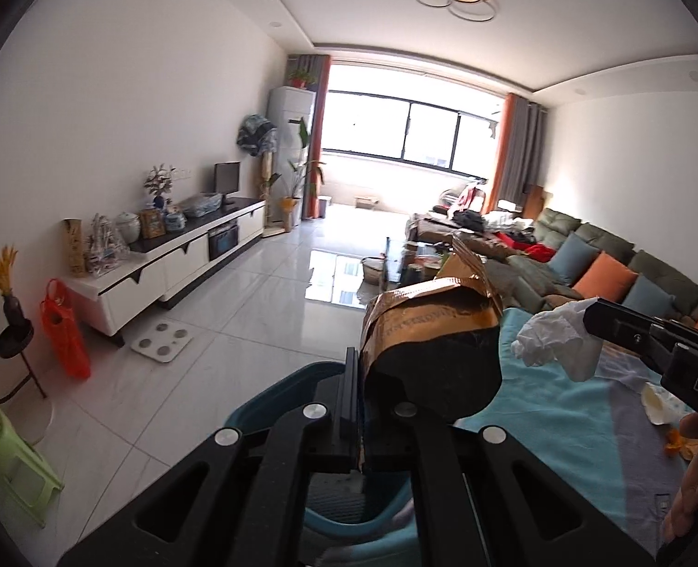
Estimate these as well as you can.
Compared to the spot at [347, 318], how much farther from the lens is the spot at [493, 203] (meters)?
1.61 meters

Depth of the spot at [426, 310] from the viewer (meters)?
0.09 meters

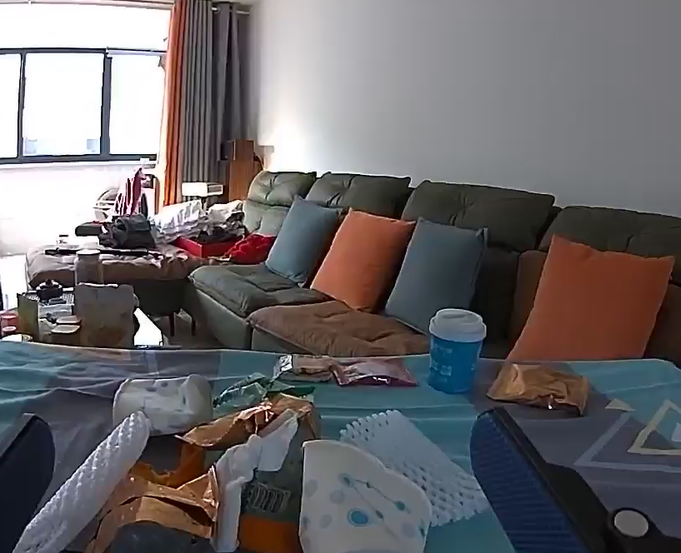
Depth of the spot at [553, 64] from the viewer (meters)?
1.79 meters

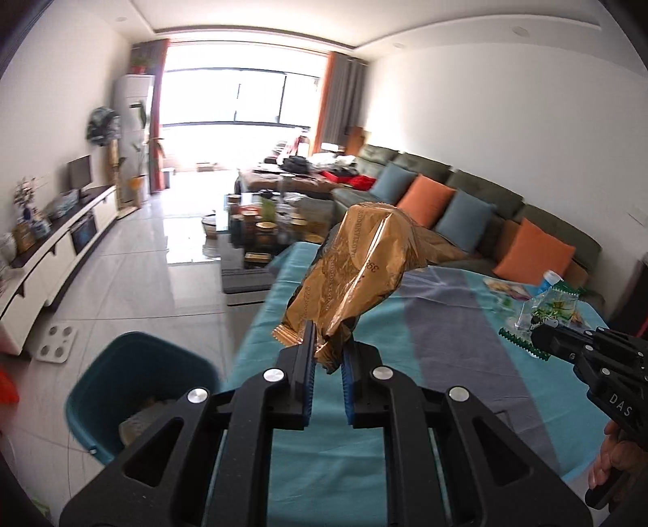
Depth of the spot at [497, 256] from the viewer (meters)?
1.44 meters

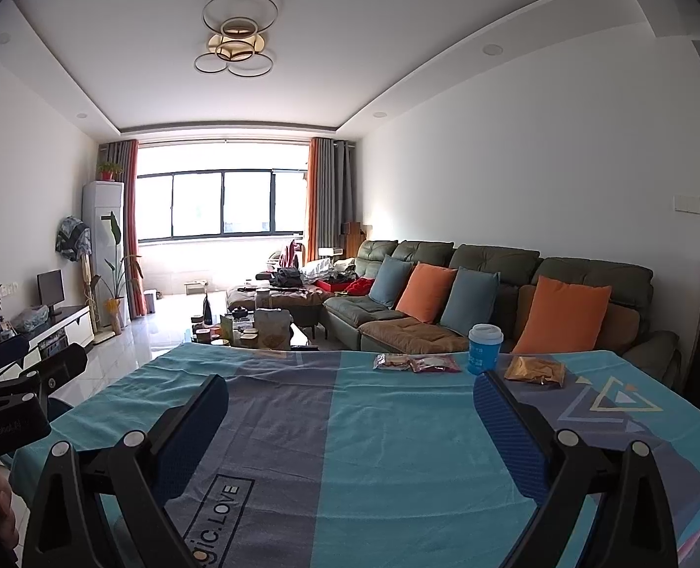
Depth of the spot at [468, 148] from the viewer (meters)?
2.18 meters

